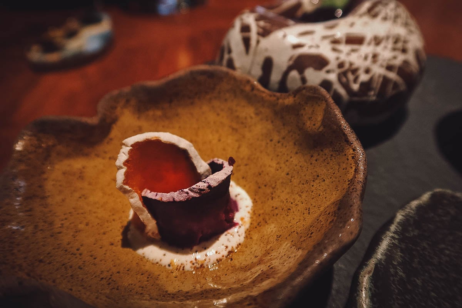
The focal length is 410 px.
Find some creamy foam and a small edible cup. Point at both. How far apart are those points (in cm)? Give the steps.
Creamy foam: pixel (203, 248), depth ≈ 16.6 cm
Small edible cup: pixel (175, 189), depth ≈ 17.1 cm
Offset in the image plane ≈ 2.7 cm
Depth offset = 17.1 − 16.6 = 0.5 cm
Straight-line distance = √(offset in the image plane² + depth offset²) = √(2.7² + 0.5²) = 2.7 cm
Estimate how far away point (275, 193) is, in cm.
18.0
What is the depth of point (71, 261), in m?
0.151
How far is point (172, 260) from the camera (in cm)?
16.2
